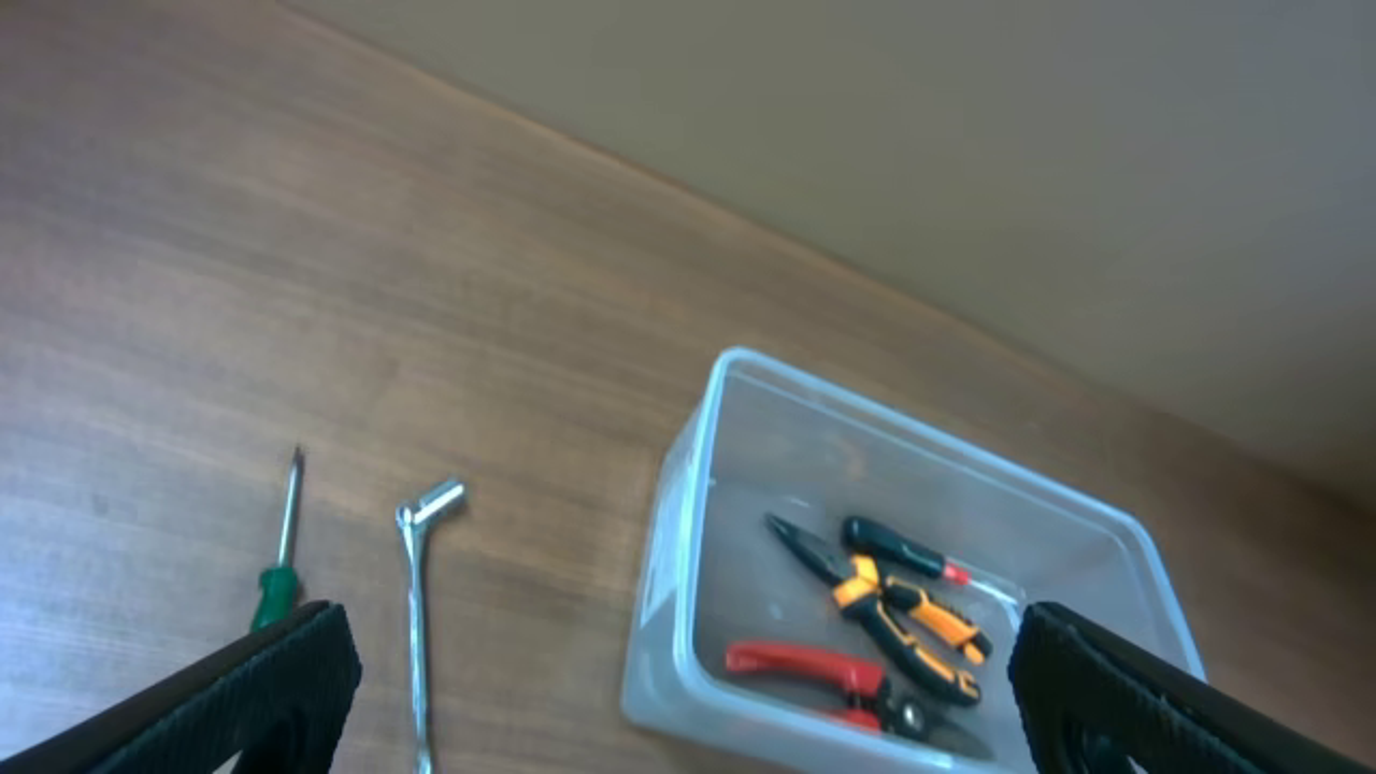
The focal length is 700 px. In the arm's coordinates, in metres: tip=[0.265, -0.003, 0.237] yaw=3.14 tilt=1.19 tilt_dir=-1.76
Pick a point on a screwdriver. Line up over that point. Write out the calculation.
Screwdriver: at (280, 581)
Spot straight below the gripper: below the picture
Offset right in the picture: about -0.080 m
Offset up in the picture: about 0.090 m
Picture right, in the arm's axes = (cos(yaw), sin(yaw)) = (cos(3.14), sin(3.14)) = (-1.000, 0.002)
Picture up, in the arm's axes = (-sin(yaw), cos(yaw)) = (-0.002, -1.000)
Move = offset right * picture right + offset up * picture up = -0.080 * (-1.000, 0.002) + 0.090 * (-0.002, -1.000) = (0.080, -0.090) m
Target = tip + move = (0.265, -0.003) + (0.080, -0.090) = (0.345, -0.093) m
Length of the move = sqrt(0.080^2 + (-0.090)^2) = 0.120 m
Already lined up (within 0.02 m)? 0.120 >= 0.02, so no
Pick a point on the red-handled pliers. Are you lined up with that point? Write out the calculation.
Red-handled pliers: at (886, 710)
Spot straight below the gripper: below the picture
Offset right in the picture: about 0.229 m
Offset up in the picture: about 0.073 m
Picture right, in the arm's axes = (cos(yaw), sin(yaw)) = (cos(3.14), sin(3.14)) = (-1.000, 0.002)
Picture up, in the arm's axes = (-sin(yaw), cos(yaw)) = (-0.002, -1.000)
Move = offset right * picture right + offset up * picture up = 0.229 * (-1.000, 0.002) + 0.073 * (-0.002, -1.000) = (-0.229, -0.073) m
Target = tip + move = (0.265, -0.003) + (-0.229, -0.073) = (0.036, -0.076) m
Length of the move = sqrt((-0.229)^2 + (-0.073)^2) = 0.240 m
Lined up (within 0.02 m)? 0.240 >= 0.02, so no
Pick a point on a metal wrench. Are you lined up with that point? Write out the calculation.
Metal wrench: at (418, 514)
Spot straight below the gripper: below the picture
Offset right in the picture: about -0.034 m
Offset up in the picture: about 0.134 m
Picture right, in the arm's axes = (cos(yaw), sin(yaw)) = (cos(3.14), sin(3.14)) = (-1.000, 0.002)
Picture up, in the arm's axes = (-sin(yaw), cos(yaw)) = (-0.002, -1.000)
Move = offset right * picture right + offset up * picture up = -0.034 * (-1.000, 0.002) + 0.134 * (-0.002, -1.000) = (0.034, -0.134) m
Target = tip + move = (0.265, -0.003) + (0.034, -0.134) = (0.299, -0.137) m
Length of the move = sqrt(0.034^2 + (-0.134)^2) = 0.138 m
Lined up (within 0.02 m)? 0.138 >= 0.02, so no
